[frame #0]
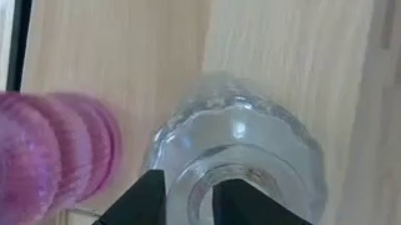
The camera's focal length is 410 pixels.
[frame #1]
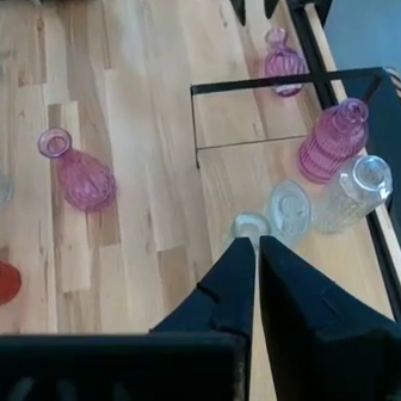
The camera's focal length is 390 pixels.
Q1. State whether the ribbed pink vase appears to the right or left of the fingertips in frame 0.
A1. Left

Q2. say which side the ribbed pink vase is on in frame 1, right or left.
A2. Right

